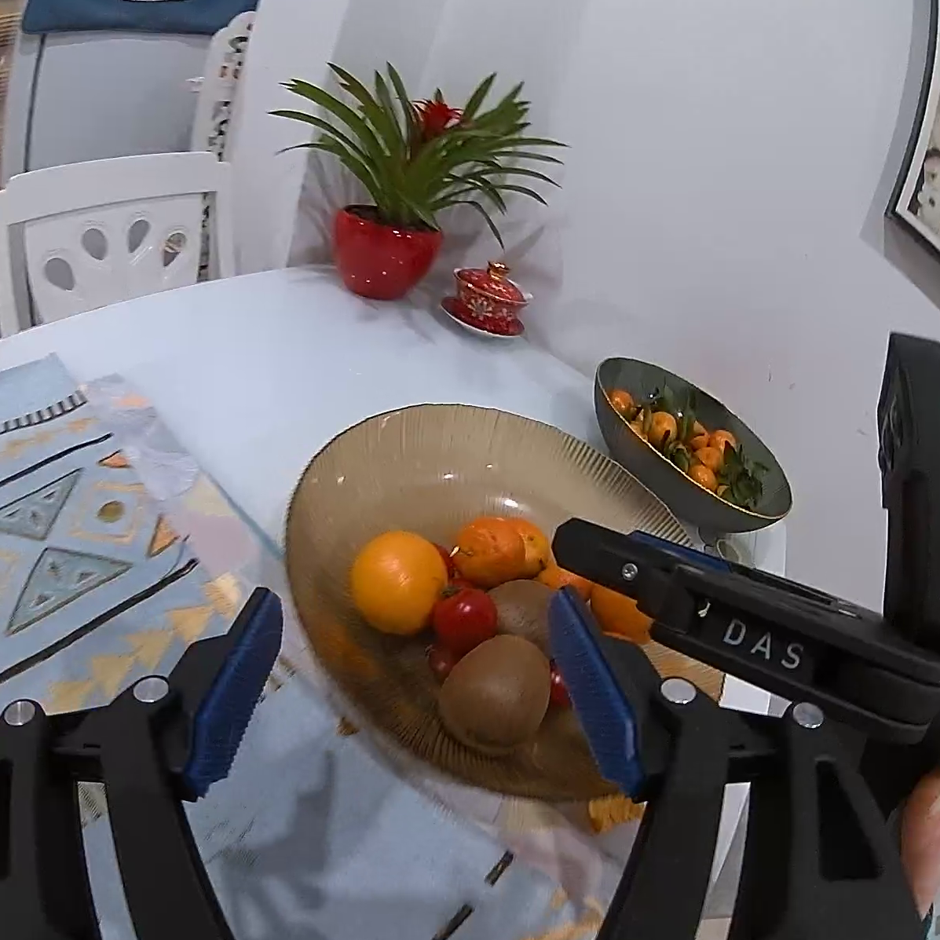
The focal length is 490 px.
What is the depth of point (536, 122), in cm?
53.5
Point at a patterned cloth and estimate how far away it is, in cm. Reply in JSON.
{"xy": [12, 560], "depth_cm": 21.1}
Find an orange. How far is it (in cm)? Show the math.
Location: (396, 571)
Opposite edges: (374, 627), (418, 535)
Size in pixels = √((418 - 374)² + (627 - 535)²) = 102 px
Actual size ≈ 5.5 cm
Depth = focal length × actual size / size in pixels = 490 × 5.5 / 102 = 26.4 cm
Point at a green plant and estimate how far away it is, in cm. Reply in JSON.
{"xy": [422, 159], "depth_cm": 50.5}
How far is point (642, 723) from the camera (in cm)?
6.7
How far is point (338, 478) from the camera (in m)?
0.280
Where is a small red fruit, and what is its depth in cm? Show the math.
Location: (466, 620)
Opposite edges: (432, 621), (497, 621)
Size in pixels = 497 - 432 = 65 px
Actual size ≈ 3.4 cm
Depth = focal length × actual size / size in pixels = 490 × 3.4 / 65 = 25.6 cm
